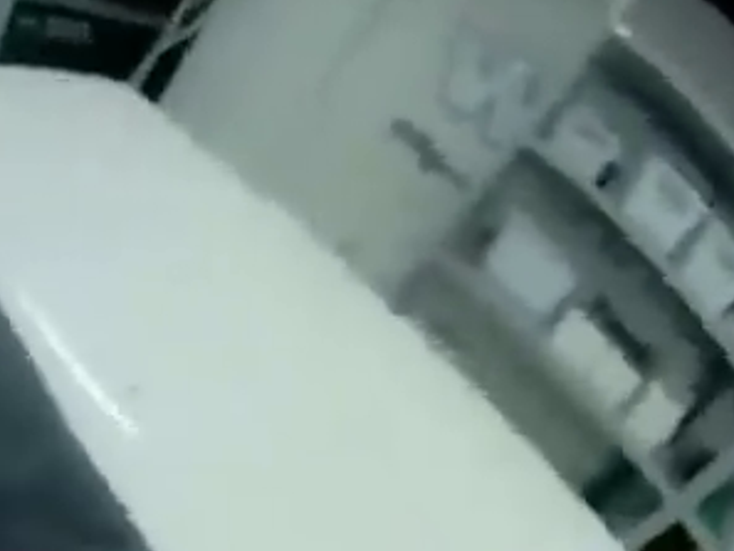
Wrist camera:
Which object lies further away from the lens, the shelving located at (673, 342) or pixel (290, 151)?
(1) the shelving located at (673, 342) (2) pixel (290, 151)

2

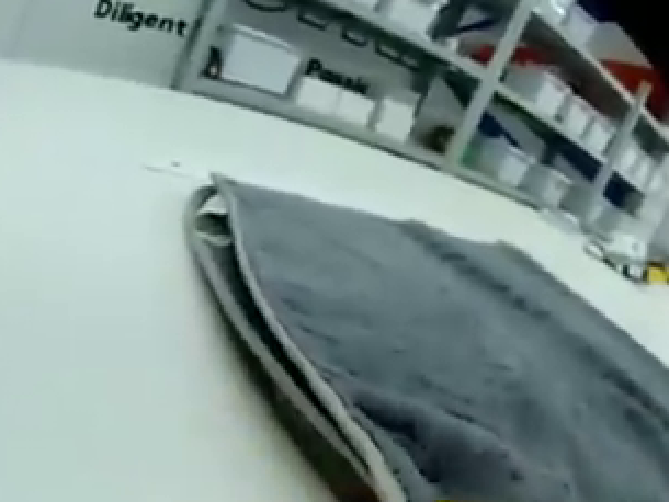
Which object lies further away from the lens, pixel (586, 360) or pixel (459, 134)?
(1) pixel (586, 360) (2) pixel (459, 134)

2

